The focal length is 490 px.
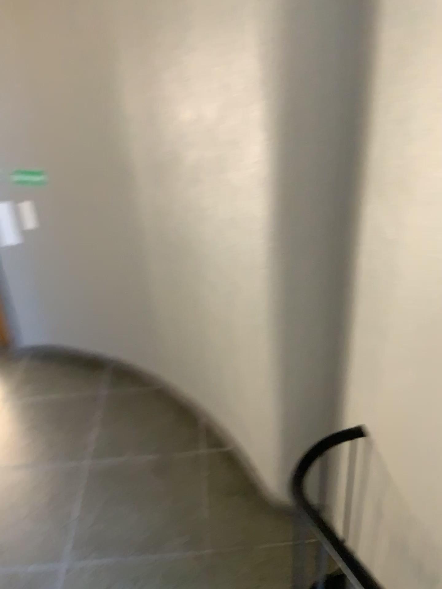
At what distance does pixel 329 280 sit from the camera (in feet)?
6.71

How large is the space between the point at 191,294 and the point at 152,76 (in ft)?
3.97

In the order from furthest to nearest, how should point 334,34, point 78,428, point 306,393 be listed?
point 78,428 > point 306,393 > point 334,34

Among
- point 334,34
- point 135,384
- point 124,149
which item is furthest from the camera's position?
point 135,384

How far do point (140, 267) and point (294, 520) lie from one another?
1.78 m

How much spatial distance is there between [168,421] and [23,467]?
3.08 feet

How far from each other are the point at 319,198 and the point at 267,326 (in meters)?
0.66

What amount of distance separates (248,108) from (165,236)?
117 cm

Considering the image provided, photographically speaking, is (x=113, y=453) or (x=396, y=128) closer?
(x=396, y=128)

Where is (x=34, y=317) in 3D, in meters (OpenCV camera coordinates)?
(-1.54, 0.24, 4.09)

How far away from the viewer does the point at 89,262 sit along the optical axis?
141 inches

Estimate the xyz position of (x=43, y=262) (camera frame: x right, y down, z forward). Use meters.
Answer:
(-1.37, -0.20, 3.83)

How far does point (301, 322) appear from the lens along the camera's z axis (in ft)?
7.09

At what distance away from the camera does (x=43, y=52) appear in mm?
2996

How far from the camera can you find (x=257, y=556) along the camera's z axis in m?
2.42

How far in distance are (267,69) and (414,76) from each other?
655mm

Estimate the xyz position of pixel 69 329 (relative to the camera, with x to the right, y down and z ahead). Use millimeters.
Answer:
(-1232, 334, 4027)

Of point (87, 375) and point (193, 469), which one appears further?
point (87, 375)

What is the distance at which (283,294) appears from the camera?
2.14 metres

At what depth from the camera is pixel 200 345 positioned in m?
3.05

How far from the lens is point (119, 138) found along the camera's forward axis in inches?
115

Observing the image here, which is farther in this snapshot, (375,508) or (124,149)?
(124,149)

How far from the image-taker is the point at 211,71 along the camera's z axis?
83.0 inches
